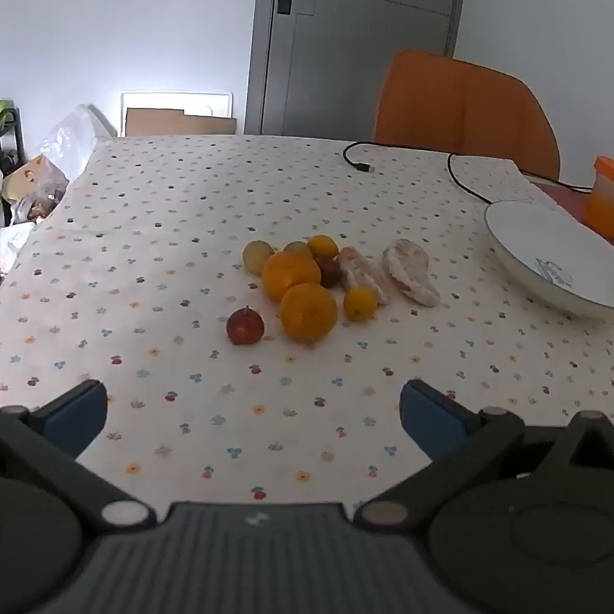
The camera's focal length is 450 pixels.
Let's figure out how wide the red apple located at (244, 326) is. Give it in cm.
2.6
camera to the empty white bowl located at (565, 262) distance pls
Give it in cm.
42.5
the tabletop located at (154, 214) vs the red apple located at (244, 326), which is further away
tabletop
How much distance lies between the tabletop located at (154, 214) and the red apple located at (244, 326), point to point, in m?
0.193
